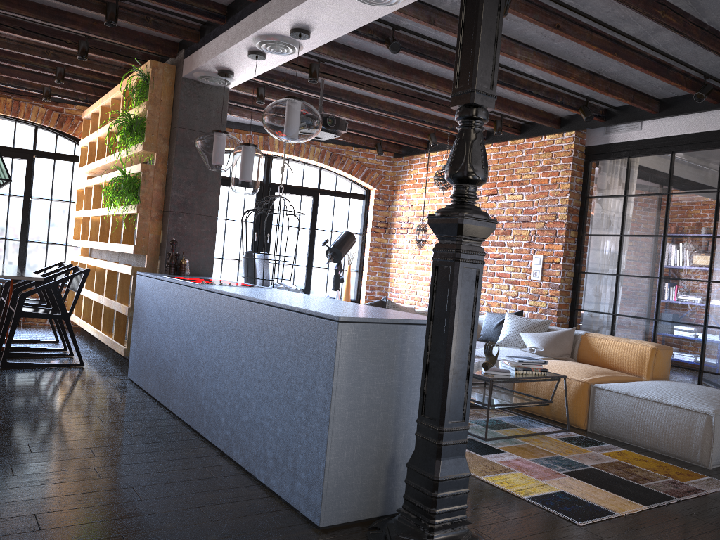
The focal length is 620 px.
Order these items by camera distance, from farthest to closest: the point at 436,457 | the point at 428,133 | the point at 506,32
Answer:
1. the point at 428,133
2. the point at 506,32
3. the point at 436,457

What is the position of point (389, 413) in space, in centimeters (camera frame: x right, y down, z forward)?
(12, 58, 259)

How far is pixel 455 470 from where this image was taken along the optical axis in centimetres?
235

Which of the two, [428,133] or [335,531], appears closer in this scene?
[335,531]

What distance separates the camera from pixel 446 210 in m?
2.33

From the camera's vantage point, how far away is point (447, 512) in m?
2.33

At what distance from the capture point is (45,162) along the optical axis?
40632 millimetres

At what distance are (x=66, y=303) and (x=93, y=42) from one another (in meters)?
3.47

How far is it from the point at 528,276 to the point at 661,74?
2.54 meters

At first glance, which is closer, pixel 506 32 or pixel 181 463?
pixel 181 463

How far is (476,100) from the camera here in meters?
2.32

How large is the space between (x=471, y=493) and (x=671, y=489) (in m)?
1.18

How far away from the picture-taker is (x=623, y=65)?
4684 mm

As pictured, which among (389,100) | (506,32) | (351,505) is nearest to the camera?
(351,505)

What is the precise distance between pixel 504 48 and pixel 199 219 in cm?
269

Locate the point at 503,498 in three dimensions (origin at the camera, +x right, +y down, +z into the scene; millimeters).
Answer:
(690, 1075, 2991)

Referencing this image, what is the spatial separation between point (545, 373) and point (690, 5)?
2442 millimetres

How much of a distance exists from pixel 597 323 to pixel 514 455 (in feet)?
9.14

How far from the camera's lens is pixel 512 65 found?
16.1 ft

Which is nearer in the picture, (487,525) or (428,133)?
(487,525)

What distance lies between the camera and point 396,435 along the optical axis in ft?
8.58

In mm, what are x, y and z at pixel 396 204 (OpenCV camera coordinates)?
(502, -948, 8471)

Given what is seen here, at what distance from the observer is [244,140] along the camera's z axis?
314 inches
